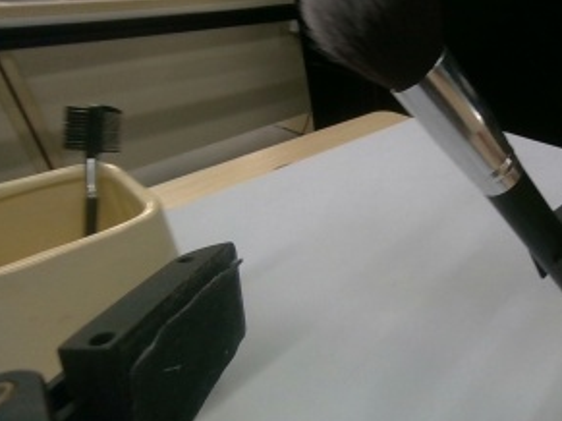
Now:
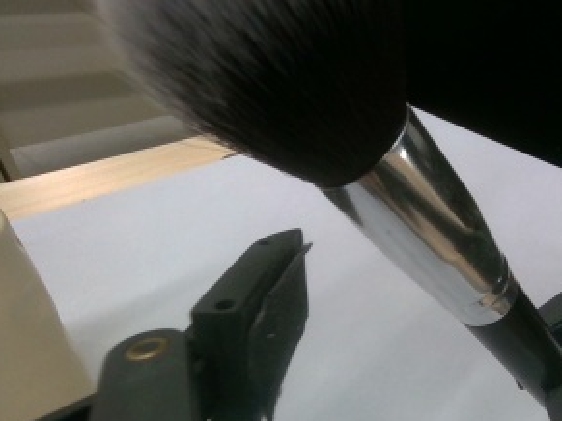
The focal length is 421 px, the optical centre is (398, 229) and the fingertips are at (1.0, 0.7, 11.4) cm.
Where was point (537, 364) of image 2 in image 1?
[549, 239]
